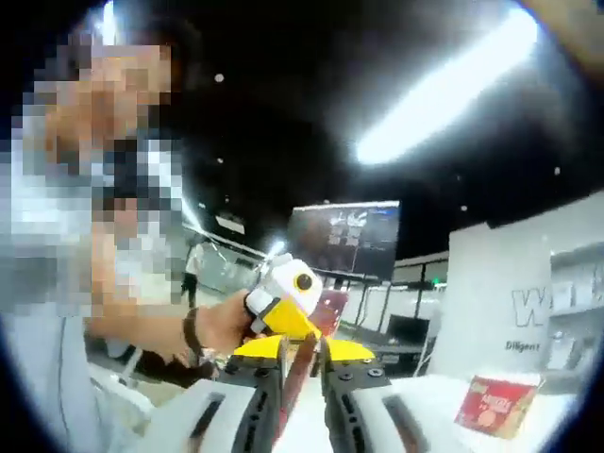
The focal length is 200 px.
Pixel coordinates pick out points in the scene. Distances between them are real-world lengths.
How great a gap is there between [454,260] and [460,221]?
59.0cm

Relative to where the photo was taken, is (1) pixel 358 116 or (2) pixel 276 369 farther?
(1) pixel 358 116

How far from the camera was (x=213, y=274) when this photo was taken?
458.1 centimetres

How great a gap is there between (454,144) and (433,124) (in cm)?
47.5

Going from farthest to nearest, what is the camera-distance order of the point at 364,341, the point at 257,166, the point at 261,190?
the point at 261,190 > the point at 257,166 > the point at 364,341

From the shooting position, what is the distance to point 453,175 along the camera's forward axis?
1657mm

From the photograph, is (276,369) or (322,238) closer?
(276,369)

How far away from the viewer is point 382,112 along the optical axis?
1406 millimetres

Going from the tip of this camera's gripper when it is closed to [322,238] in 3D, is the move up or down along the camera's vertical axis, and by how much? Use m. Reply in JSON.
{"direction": "up", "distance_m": 0.086}

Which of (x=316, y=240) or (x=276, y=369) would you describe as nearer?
(x=276, y=369)

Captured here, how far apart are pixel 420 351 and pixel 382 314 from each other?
2.151m

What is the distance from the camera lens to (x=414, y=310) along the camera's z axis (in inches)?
135.91

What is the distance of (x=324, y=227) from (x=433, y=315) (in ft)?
6.890

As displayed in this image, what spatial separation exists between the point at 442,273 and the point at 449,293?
3.819 feet

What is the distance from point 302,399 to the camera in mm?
447

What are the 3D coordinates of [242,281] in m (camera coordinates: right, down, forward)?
(-1.553, 0.930, 4.788)

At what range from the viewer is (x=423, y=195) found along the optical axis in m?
2.183

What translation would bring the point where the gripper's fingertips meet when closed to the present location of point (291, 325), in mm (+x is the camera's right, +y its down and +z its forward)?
(-21, 3, 9)

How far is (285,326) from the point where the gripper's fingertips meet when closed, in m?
0.028

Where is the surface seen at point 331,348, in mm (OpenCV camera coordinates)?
(14, 53, 92)

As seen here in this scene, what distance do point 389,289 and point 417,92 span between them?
4294 millimetres

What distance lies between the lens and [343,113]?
1573 mm

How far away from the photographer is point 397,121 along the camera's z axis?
126.5 cm

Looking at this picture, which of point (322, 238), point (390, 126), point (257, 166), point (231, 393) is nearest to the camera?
point (231, 393)

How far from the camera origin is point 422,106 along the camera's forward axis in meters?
1.028

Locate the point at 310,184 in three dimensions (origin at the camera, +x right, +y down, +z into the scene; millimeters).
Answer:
(88, -873, 2799)

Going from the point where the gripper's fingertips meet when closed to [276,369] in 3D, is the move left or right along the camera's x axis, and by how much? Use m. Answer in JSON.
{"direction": "left", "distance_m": 0.023}
